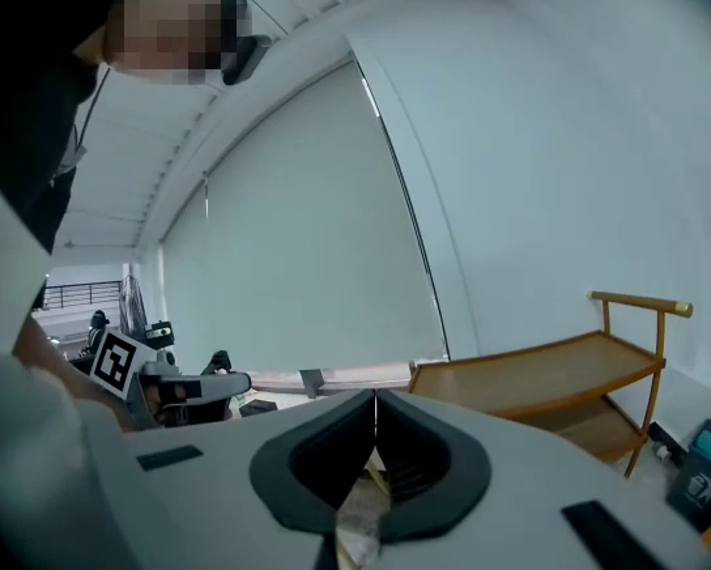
Is the spot at (x=313, y=392) less than 2800 millimetres from the camera? (yes/no)
Answer: yes
Is the spot at (x=408, y=164) less than 1000 millimetres from the camera? (yes/no)
Answer: yes
Is the spot at (x=424, y=222) less than 2000 millimetres from the camera? (yes/no)
Answer: yes
Is the spot at (x=229, y=247) less than 700 millimetres from the camera? (yes/no)
Answer: no
Is the spot at (x=560, y=239) less than 200 millimetres from the camera? (yes/no)
Answer: no
Is the spot at (x=540, y=390) less than 200 millimetres from the camera? (yes/no)
Answer: no
depth from camera for the spot at (x=301, y=365)
(in millimetres) No need to be exact.
Answer: 1135 millimetres
need distance the spot at (x=313, y=392) to the spot at (x=408, y=164)
(in millimetres) No need to be exact.
Answer: 1342 millimetres
